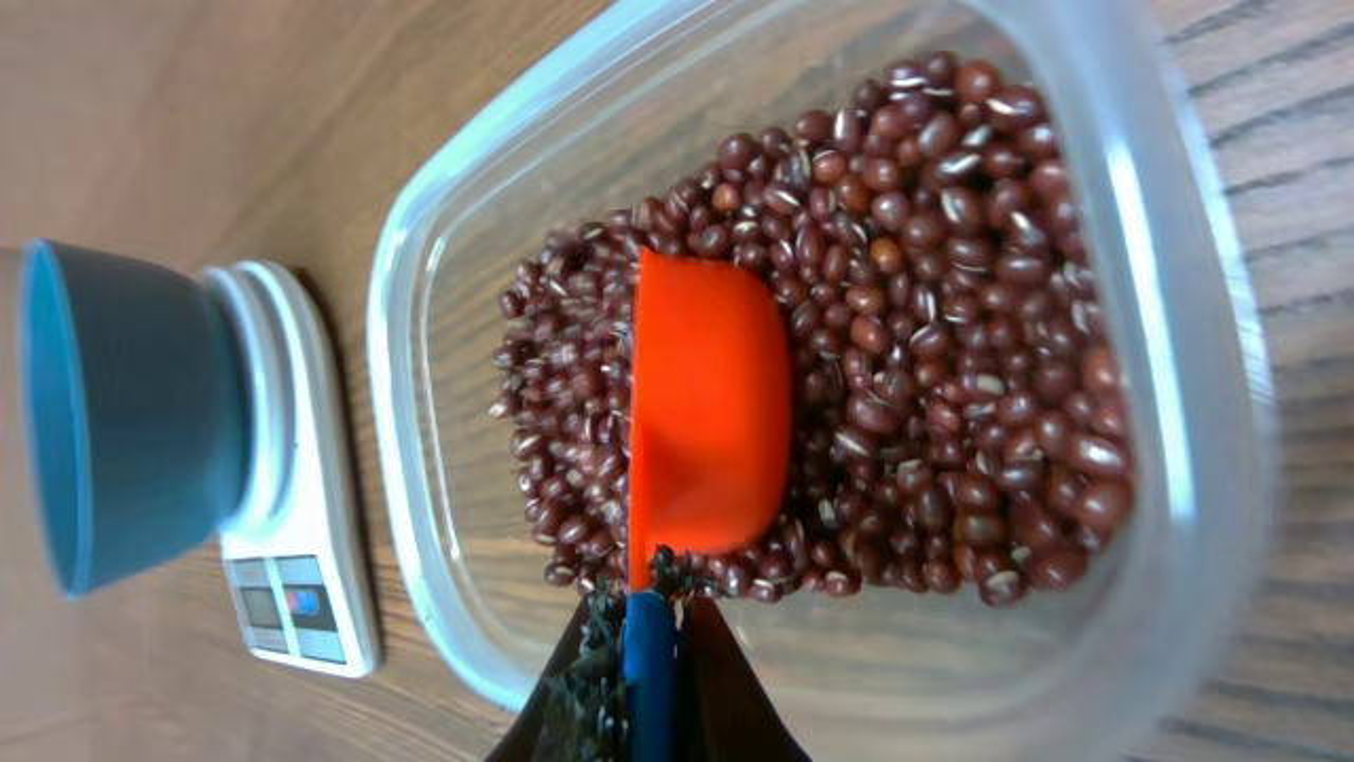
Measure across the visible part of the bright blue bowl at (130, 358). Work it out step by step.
True size ~ 14.0 cm
Opposite edges: (109, 256), (162, 562)
Size in the image = sqrt((162 - 109)**2 + (562 - 256)**2) = 311 px
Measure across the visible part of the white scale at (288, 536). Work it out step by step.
True size ~ 21.3 cm
Opposite edges: (248, 264), (311, 667)
Size in the image = sqrt((311 - 248)**2 + (667 - 264)**2) = 408 px
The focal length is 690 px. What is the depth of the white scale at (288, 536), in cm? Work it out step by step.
Depth = focal length * true size / size in the image = 690 * 21.3 / 408 = 36.0 cm
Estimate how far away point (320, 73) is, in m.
0.349
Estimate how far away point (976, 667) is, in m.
0.148
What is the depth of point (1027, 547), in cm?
11.0
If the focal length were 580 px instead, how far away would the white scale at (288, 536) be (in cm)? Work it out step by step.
Depth = focal length * true size / size in the image = 580 * 21.3 / 408 = 30.3 cm
